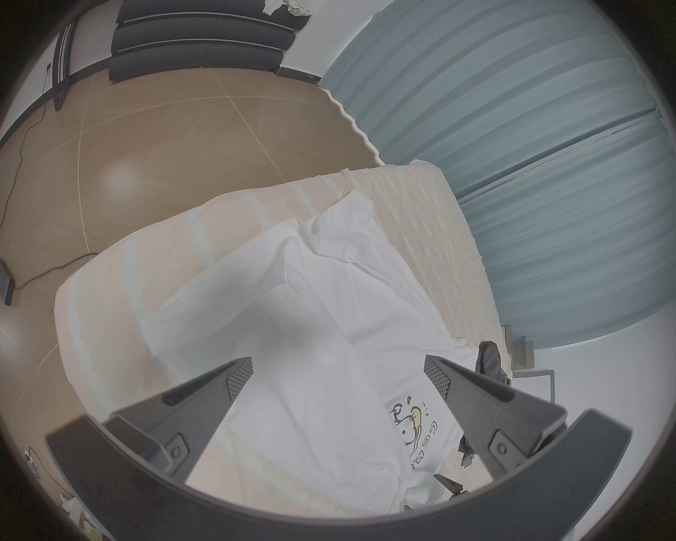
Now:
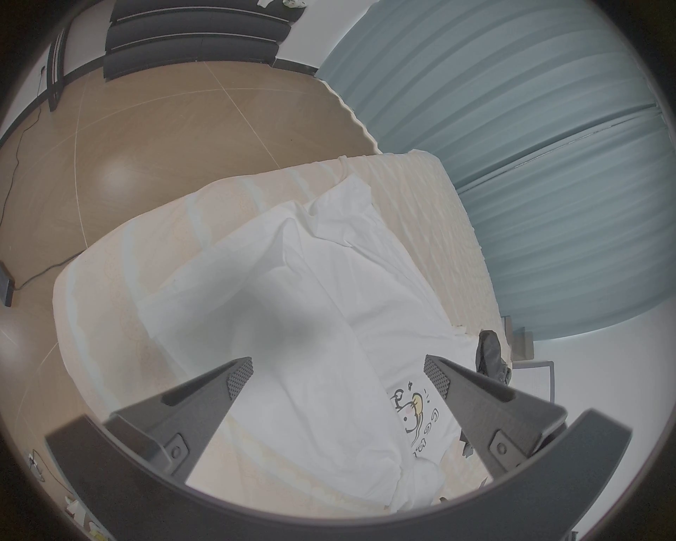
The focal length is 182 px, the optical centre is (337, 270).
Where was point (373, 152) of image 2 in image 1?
[375, 163]
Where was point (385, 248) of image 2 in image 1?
[386, 263]
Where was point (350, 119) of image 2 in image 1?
[351, 129]
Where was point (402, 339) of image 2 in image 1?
[402, 354]
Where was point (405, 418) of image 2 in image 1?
[403, 432]
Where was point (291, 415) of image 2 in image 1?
[291, 430]
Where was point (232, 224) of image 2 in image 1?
[234, 242]
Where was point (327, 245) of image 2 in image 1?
[329, 262]
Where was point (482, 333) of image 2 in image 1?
[482, 344]
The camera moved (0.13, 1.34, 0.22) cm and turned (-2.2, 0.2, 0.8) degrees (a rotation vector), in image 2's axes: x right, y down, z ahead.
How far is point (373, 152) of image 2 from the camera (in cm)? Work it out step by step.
In image 1: (375, 163)
Lens distortion: too large to triangulate
Estimated depth: about 133.0 cm
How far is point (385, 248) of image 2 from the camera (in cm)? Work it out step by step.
In image 1: (386, 263)
Lens distortion: small
Corrected for the turn = (386, 263) rotated by (2.2, -0.2, -0.8) degrees = (385, 255)
Parallax in y = 255 - 248 = 7 px, too small to triangulate
Estimated depth: about 32.5 cm
